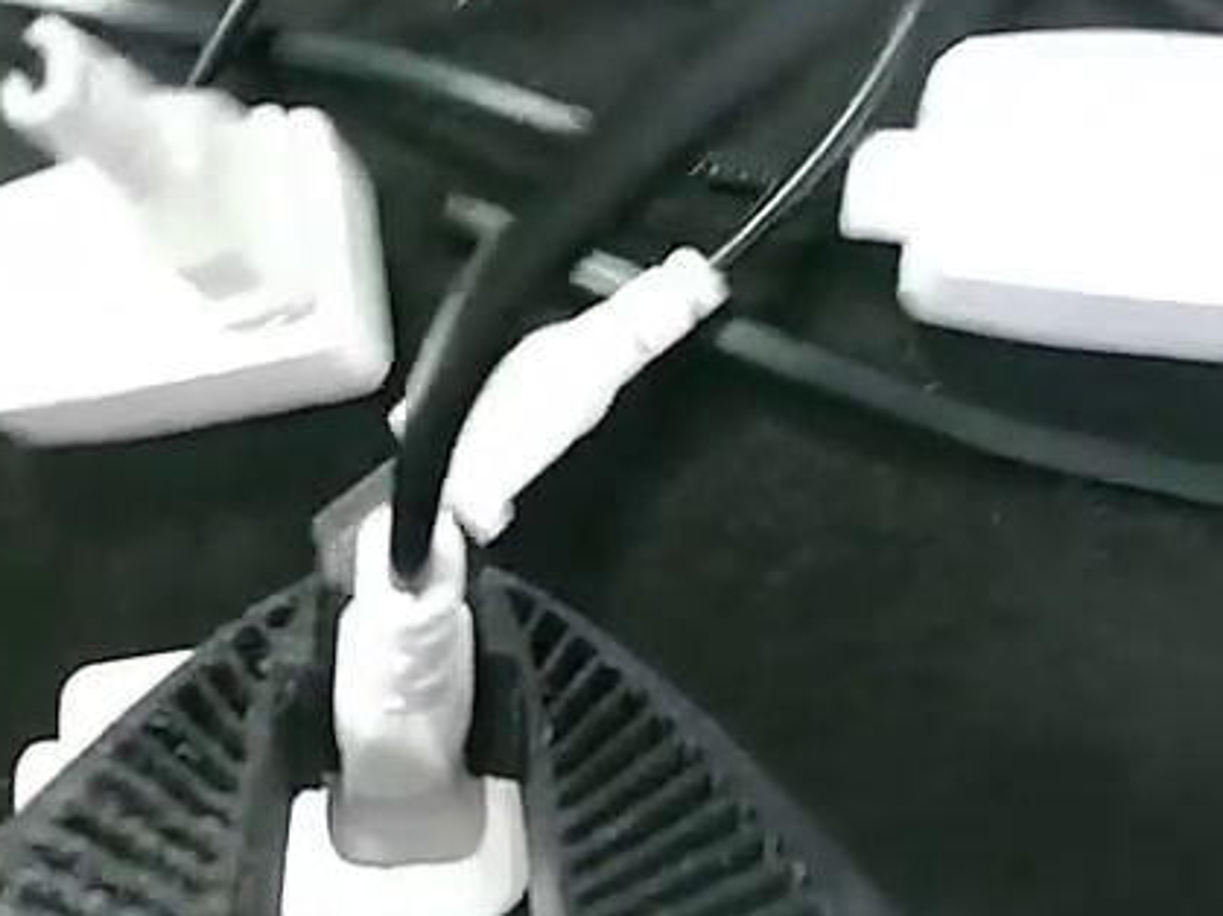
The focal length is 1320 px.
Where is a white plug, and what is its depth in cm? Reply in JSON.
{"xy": [1154, 193], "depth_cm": 13.5}
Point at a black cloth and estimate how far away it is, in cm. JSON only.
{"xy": [1128, 739], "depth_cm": 13.9}
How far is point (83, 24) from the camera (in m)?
0.18
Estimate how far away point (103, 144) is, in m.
0.12
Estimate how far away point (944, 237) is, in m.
0.14
